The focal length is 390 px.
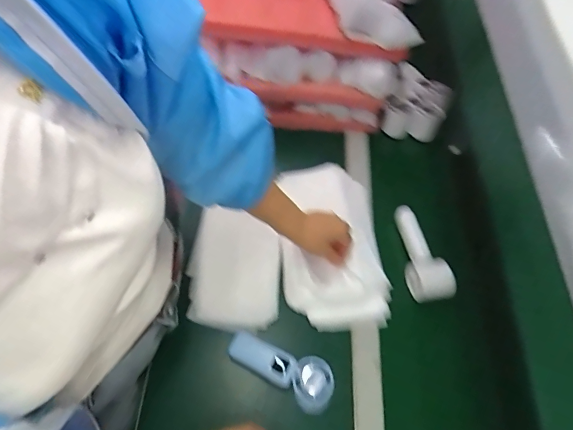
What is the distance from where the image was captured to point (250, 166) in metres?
0.439

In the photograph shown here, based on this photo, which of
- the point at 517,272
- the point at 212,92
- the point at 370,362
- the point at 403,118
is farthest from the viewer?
the point at 403,118

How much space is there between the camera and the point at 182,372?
57.4cm

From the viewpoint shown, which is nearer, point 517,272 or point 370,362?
point 370,362

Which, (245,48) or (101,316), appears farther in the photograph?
(245,48)

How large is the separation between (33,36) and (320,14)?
24.12 inches

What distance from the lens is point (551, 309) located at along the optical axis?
0.647 metres

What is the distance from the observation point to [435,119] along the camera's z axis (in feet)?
2.500

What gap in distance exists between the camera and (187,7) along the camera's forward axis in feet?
0.827

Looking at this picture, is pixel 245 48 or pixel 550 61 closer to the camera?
pixel 550 61

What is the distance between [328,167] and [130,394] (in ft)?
1.555

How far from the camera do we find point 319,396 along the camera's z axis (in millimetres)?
505

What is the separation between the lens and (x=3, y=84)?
7.52 inches

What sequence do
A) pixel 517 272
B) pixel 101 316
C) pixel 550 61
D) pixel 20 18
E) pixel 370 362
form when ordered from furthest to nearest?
pixel 517 272 > pixel 370 362 > pixel 101 316 > pixel 550 61 > pixel 20 18

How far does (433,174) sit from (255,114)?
1.646ft

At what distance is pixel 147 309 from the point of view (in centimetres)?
41.8

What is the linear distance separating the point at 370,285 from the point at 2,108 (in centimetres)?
52.2

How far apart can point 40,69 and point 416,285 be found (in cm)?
58.4

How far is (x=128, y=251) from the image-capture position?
0.291 m

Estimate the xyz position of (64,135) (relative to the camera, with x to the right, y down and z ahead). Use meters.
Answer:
(-0.121, -0.043, 0.214)

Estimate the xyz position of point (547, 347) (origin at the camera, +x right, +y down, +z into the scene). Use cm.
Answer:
(44.0, 22.4, 64.9)

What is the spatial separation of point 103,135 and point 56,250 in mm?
78

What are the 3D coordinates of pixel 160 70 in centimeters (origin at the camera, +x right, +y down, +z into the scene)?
(-8.7, -10.1, 27.2)
